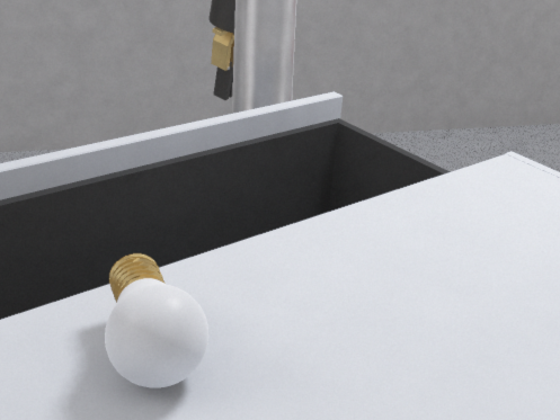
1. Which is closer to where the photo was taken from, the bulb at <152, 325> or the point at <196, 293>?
bulb at <152, 325>
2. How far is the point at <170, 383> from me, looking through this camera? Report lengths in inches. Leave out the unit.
16.8
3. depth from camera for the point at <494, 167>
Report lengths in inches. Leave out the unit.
27.7
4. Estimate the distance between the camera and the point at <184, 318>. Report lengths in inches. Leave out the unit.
16.6
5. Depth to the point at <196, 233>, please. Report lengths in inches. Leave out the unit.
31.1
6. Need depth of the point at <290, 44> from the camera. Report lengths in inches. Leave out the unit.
36.5
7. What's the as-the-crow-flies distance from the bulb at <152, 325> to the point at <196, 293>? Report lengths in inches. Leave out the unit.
4.0
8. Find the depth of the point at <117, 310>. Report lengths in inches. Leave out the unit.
16.8
